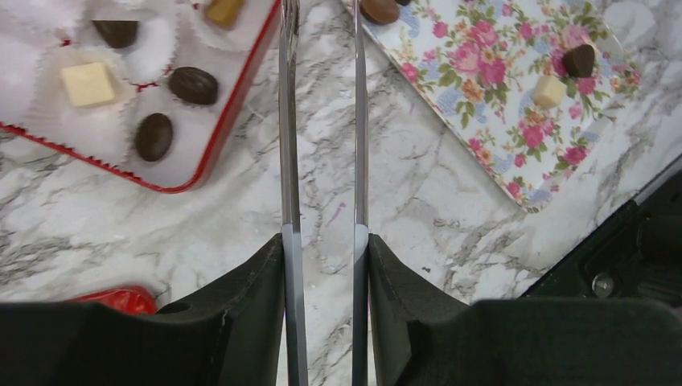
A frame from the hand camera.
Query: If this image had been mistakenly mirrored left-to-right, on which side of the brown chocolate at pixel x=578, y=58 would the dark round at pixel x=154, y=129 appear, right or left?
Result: right
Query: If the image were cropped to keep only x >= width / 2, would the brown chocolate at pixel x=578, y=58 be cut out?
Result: no
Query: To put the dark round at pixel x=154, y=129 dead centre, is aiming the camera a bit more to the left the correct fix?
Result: yes
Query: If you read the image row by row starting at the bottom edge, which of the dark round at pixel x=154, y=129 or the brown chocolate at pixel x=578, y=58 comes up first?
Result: the dark round
